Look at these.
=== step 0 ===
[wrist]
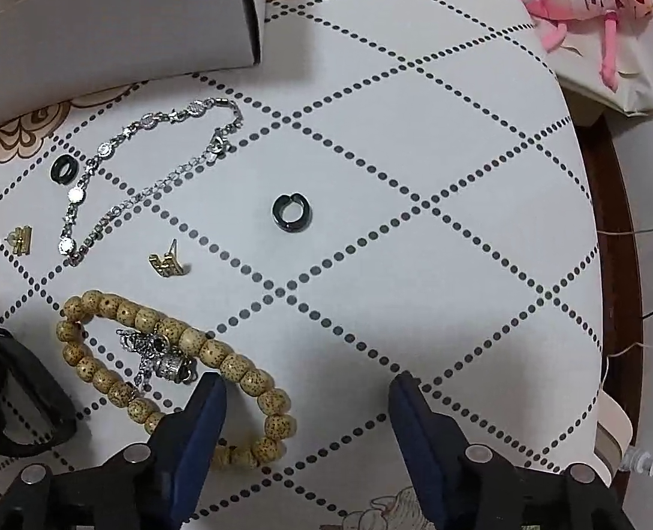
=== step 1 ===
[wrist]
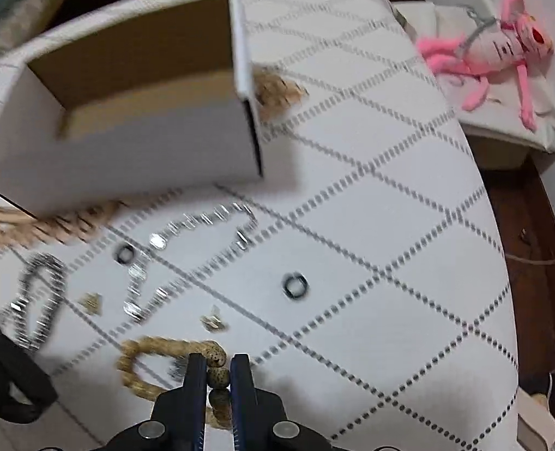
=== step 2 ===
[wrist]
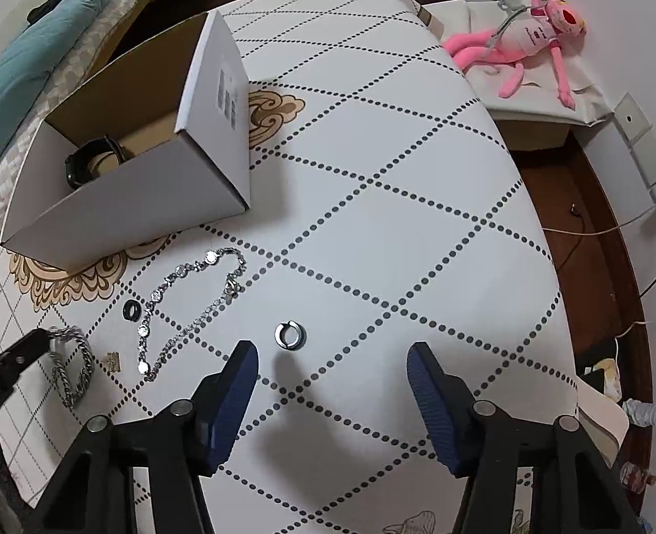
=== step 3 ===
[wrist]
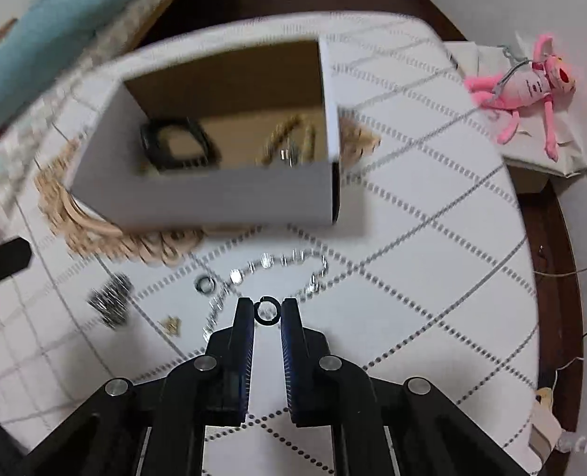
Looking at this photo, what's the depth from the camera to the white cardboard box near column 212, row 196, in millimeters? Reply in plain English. The distance between the camera and the white cardboard box near column 212, row 196 comes out to 157 mm.
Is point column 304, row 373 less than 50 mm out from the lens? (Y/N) N
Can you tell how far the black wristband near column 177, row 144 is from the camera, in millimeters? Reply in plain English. In this image, the depth of the black wristband near column 177, row 144 is roughly 232 mm.
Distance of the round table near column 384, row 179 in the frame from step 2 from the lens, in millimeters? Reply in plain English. The distance from the camera to the round table near column 384, row 179 in the frame from step 2 is 151 mm.
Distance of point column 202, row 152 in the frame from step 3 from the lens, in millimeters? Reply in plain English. Looking through the camera, point column 202, row 152 in the frame from step 3 is about 224 mm away.
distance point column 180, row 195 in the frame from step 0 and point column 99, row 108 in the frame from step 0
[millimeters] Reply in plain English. From point column 180, row 195 in the frame from step 0 to point column 99, row 108 in the frame from step 0 it is 66 mm.
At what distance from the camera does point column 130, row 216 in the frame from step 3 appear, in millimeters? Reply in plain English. The distance between the camera and point column 130, row 216 in the frame from step 3 comes out to 182 mm.
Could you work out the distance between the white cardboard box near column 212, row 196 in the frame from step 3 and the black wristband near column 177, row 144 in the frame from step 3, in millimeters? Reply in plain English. The distance of the white cardboard box near column 212, row 196 in the frame from step 3 from the black wristband near column 177, row 144 in the frame from step 3 is about 111 mm.
